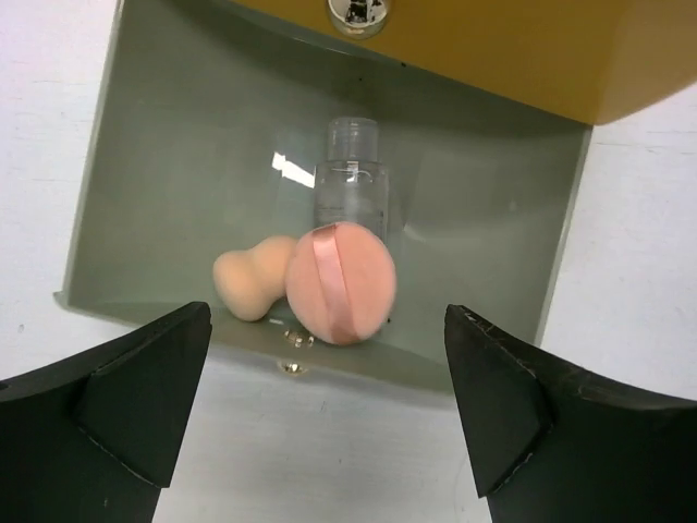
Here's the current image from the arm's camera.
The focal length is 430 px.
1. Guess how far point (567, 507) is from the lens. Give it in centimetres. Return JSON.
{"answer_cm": 7.2}
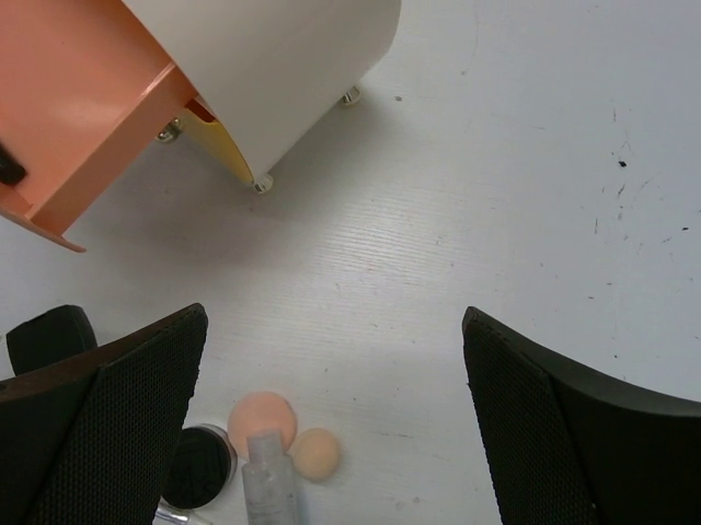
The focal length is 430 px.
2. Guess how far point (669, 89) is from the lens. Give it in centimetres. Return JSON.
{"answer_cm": 42.7}
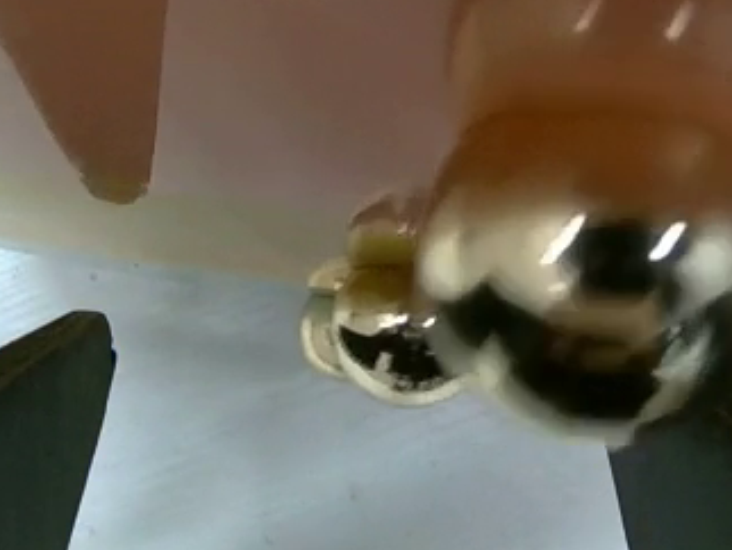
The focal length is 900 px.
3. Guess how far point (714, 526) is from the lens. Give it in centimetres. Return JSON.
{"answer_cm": 9.8}
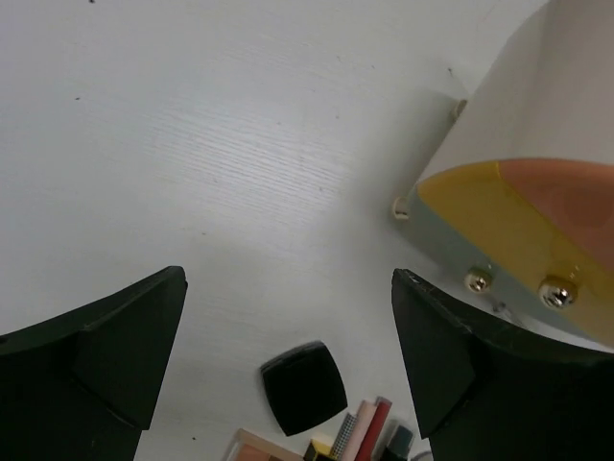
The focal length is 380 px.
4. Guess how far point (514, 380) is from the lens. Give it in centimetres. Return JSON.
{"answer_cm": 6.3}
